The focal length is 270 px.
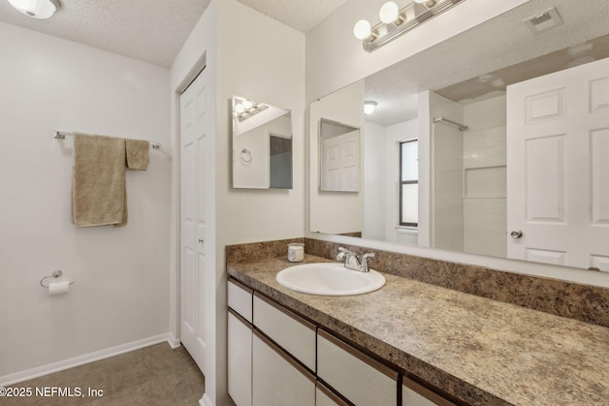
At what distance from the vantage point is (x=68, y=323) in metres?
2.01

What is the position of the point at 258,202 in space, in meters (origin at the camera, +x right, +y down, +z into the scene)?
(-0.29, -0.01, 1.66)

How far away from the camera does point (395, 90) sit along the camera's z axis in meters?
1.35

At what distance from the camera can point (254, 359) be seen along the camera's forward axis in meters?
1.25

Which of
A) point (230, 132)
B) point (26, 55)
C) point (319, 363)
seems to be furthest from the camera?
point (26, 55)

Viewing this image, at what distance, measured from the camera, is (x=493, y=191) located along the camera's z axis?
3.30 feet

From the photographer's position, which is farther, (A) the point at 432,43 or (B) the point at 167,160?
(B) the point at 167,160

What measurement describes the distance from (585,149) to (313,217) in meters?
1.30

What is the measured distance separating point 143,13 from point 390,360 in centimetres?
226

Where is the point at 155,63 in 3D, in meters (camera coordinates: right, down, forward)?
(-1.30, -1.22, 2.35)

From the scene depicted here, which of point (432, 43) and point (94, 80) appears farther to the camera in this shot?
point (94, 80)

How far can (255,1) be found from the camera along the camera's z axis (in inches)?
61.8

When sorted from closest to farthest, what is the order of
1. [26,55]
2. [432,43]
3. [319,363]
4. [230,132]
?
[319,363] < [432,43] < [230,132] < [26,55]

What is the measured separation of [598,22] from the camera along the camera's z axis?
801 mm

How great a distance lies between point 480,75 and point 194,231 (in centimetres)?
195

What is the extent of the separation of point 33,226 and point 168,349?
1364 millimetres

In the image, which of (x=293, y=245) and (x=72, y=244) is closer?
(x=293, y=245)

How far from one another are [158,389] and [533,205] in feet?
7.55

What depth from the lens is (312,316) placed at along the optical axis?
91 centimetres

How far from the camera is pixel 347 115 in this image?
62.9 inches

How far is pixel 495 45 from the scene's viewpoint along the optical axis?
1.00 m

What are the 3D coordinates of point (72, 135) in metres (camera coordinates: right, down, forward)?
(-1.73, -0.51, 2.01)

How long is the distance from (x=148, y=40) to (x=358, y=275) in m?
2.21
